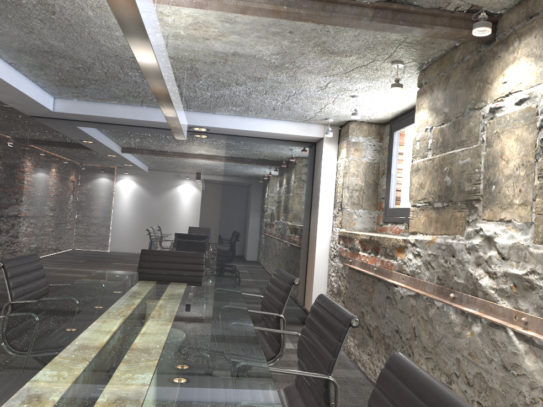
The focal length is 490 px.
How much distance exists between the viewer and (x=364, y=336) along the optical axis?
377cm

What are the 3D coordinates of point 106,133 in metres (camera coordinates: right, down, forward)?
(-1.76, -0.74, 5.20)

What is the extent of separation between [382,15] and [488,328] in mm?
1490

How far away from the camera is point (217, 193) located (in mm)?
5329

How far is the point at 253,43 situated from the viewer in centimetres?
286

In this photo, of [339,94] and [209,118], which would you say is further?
[209,118]

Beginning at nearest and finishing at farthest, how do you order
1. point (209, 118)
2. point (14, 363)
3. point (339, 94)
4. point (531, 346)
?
point (14, 363) < point (531, 346) < point (339, 94) < point (209, 118)

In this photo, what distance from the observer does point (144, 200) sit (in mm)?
5236

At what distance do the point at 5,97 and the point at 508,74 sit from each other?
3994mm

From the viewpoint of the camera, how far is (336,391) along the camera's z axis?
1.53 m

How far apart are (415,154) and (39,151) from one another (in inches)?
154

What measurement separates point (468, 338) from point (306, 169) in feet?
10.9

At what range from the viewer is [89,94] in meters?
4.52

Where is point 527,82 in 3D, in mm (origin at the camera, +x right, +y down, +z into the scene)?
(1051, -495, 2004)

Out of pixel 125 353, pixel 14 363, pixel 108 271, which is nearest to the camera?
pixel 14 363

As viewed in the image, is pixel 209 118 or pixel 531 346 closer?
pixel 531 346

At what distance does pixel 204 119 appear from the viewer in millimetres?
4925

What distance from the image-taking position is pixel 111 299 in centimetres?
226

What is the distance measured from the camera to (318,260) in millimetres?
5030

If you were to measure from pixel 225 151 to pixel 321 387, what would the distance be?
3.96 m

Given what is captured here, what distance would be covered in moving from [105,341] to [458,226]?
5.79ft

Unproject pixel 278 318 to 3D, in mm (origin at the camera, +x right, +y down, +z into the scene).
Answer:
(38, 590, 2509)

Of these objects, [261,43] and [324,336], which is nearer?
[324,336]
